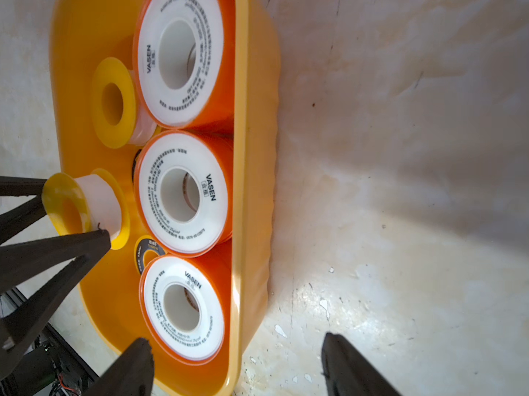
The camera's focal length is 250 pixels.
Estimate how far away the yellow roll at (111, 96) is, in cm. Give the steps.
Actual span ≈ 6.1 cm
Opposite edges: (98, 65), (132, 144)
Apparent span = √((132 - 98)² + (144 - 65)²) = 86 px
Distance from the camera = focal length · actual span / apparent span = 250 · 6.1 / 86 = 17.7 cm
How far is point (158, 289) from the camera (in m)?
0.17
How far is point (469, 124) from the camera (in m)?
0.11
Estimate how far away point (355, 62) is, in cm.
13.4
